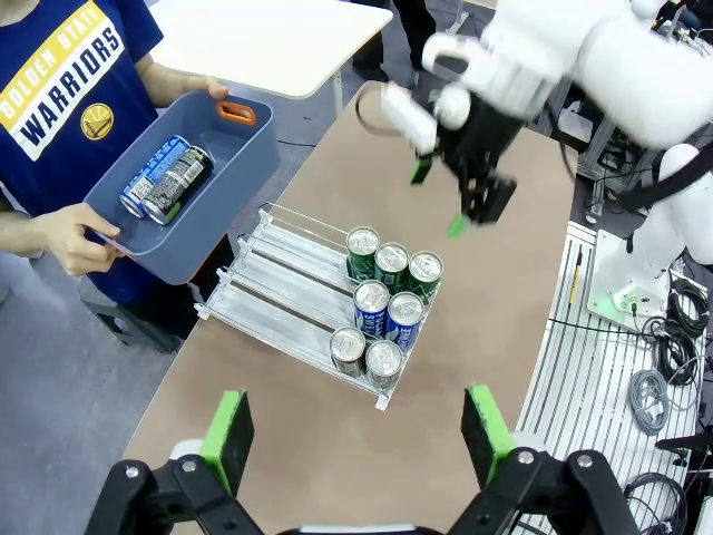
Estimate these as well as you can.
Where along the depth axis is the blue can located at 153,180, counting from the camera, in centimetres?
Estimated at 52.1 centimetres.
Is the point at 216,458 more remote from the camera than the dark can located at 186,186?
No
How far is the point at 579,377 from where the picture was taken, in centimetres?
It's roughly 77.1 centimetres from the lens.
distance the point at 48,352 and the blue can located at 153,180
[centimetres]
Just about 173.9 centimetres.
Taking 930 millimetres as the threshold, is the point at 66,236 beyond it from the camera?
No
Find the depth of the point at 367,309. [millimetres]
The camera is 560 millimetres from the point at 367,309.
